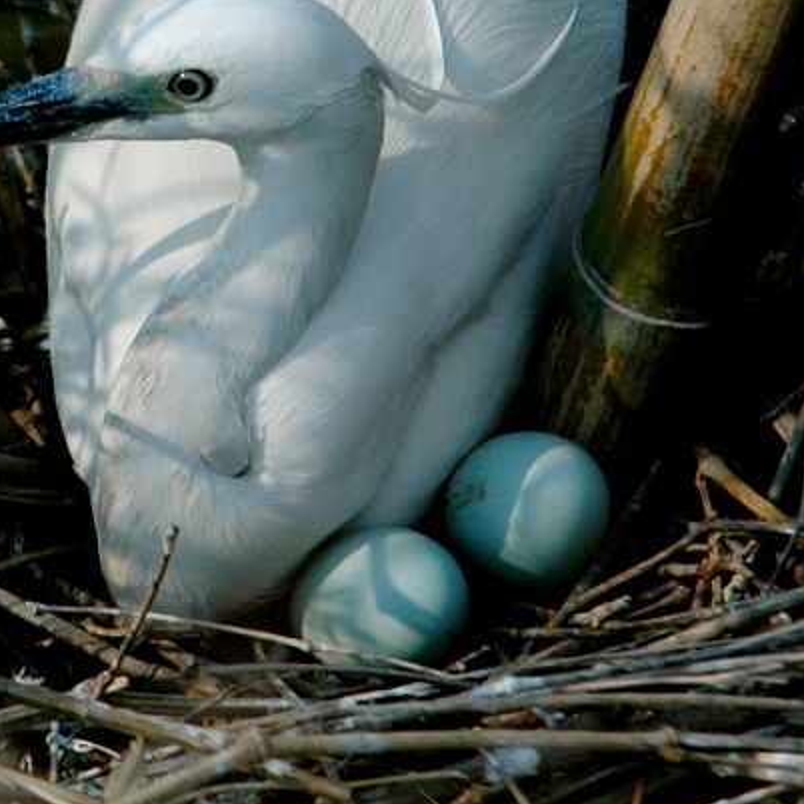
<question>How much jaw opening does the pale blue egg at 379,597 require? Round it.</question>
<answer>0.03 meters</answer>
<question>From where this photo was taken, how far away is the pale blue egg at 379,597?
A: 1.33 meters B: 0.70 meters</question>
<answer>B</answer>
